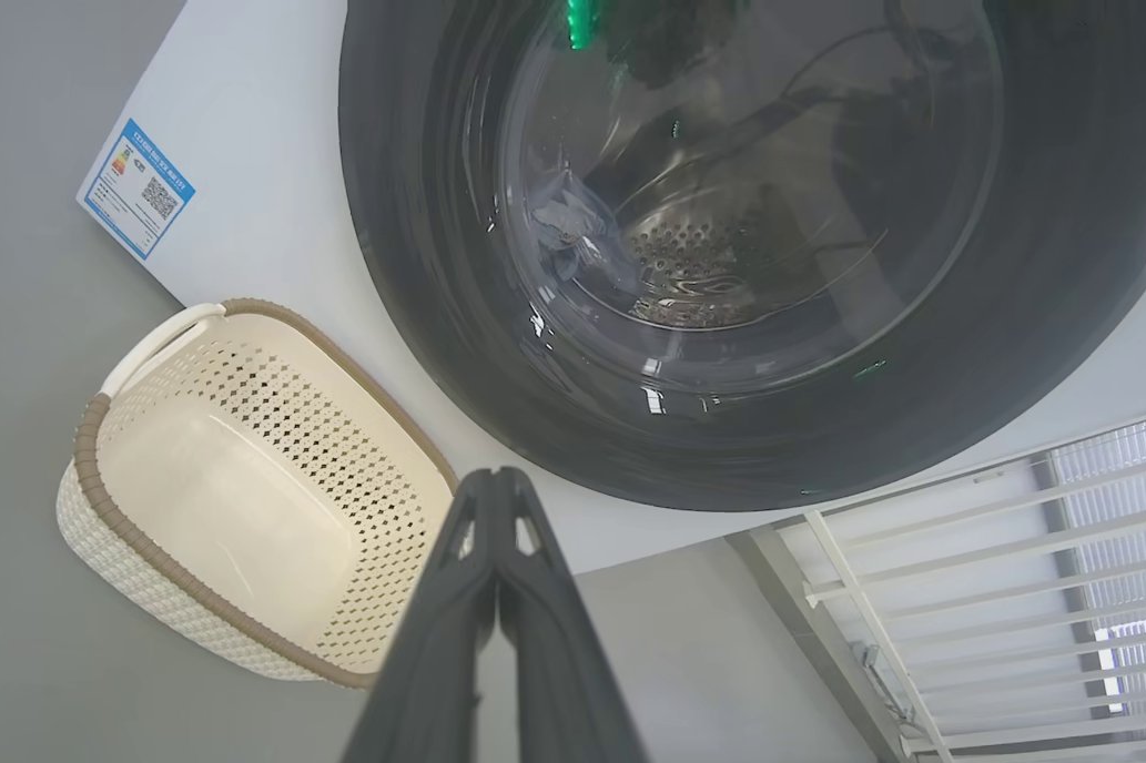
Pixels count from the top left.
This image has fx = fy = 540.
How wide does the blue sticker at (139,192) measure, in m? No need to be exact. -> 0.07 metres
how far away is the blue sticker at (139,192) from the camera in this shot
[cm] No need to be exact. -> 44 centimetres
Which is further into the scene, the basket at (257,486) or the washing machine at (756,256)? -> the basket
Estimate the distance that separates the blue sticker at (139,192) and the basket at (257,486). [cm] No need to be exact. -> 27 centimetres
